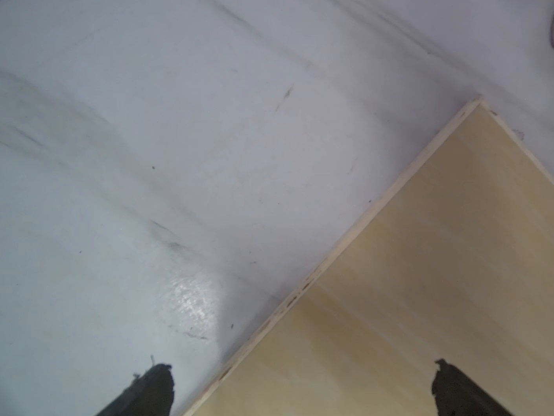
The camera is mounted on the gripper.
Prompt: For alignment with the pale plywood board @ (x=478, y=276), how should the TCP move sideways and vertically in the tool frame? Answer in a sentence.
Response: Depth aside, aligning with the pale plywood board @ (x=478, y=276) needs a move of 8.4cm right and 0.9cm up.

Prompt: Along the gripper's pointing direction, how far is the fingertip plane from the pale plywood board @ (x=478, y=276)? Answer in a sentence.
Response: Ignoring sideways offset, the pale plywood board @ (x=478, y=276) is ahead of the fingertips along the gripper's pointing direction by 4.5cm.

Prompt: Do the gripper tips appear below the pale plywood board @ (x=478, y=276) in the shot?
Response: Yes.

